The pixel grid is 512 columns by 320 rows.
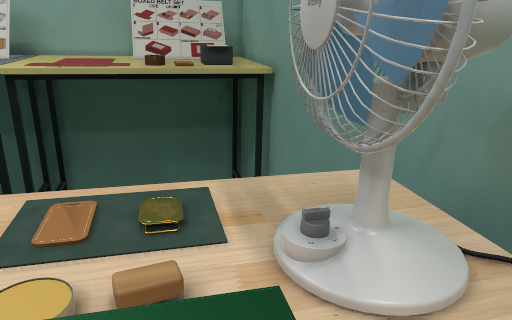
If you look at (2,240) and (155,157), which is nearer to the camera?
(2,240)

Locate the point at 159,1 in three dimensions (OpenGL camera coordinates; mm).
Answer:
(-448, 736, -1780)

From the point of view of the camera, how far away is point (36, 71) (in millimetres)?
1299

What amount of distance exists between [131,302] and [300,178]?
390mm

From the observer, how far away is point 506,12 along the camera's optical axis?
1.091 feet

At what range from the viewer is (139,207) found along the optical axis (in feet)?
1.688

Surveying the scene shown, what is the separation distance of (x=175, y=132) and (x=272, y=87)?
0.750 meters

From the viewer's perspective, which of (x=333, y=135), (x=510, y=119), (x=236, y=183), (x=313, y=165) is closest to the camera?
(x=333, y=135)

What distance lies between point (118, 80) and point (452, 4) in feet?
6.120

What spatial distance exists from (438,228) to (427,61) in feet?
0.862

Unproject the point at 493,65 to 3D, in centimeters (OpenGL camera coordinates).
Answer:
(33.6, 13.4, -54.3)

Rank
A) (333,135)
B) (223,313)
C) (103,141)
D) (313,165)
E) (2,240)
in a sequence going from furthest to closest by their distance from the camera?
(103,141) > (313,165) > (2,240) > (333,135) > (223,313)

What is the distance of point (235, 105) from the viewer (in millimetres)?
2073

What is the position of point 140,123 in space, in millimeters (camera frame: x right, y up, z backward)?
(-612, 193, -2033)

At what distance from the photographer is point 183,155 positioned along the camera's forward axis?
2149 mm

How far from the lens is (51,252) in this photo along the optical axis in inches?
16.67

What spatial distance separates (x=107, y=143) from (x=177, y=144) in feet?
1.190

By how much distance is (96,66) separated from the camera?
138.3cm

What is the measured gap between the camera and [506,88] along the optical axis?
1.722ft

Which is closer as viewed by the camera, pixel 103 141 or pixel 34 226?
pixel 34 226

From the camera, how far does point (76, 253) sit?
0.423m

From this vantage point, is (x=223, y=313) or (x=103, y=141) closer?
(x=223, y=313)

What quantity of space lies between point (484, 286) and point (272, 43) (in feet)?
4.248
